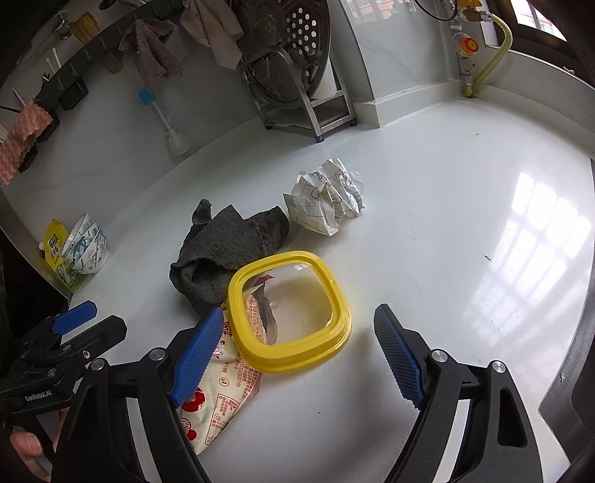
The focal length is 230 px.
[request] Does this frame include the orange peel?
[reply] No.
[request] Where in the image can you see a red-and-white snack wrapper?
[reply] <219, 394>
[request] I want the depth gap: how far behind the point at <356, 409> is the point at <385, 154>? I need it in inches.
[reply] 5.5 inches.
[request] Is a dark grey rag in the frame?
[reply] Yes.
[request] Give the pixel coordinates of a crumpled paper ball.
[reply] <327, 201>
